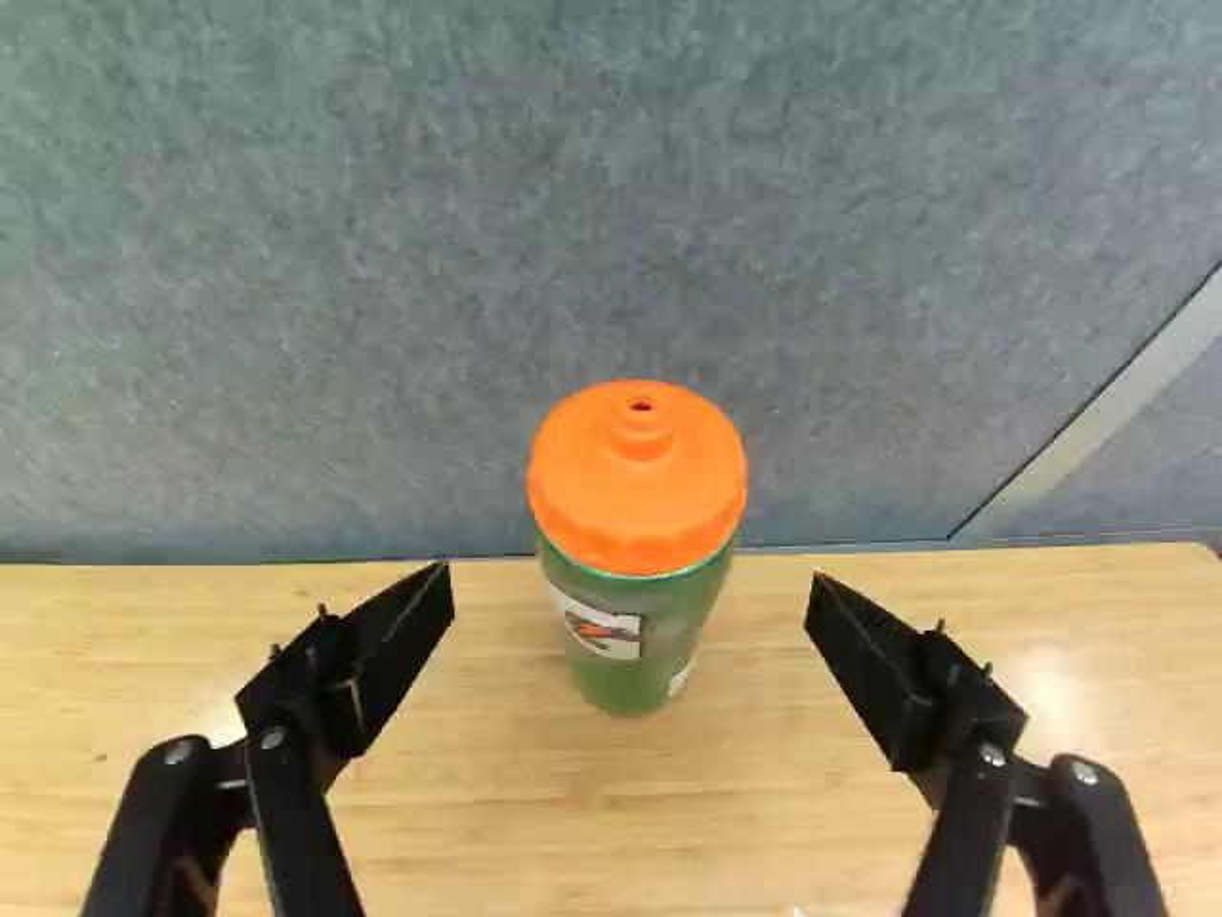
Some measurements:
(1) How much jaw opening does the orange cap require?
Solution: About 2.5 inches.
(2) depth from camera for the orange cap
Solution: The camera is 5.1 inches from the orange cap.
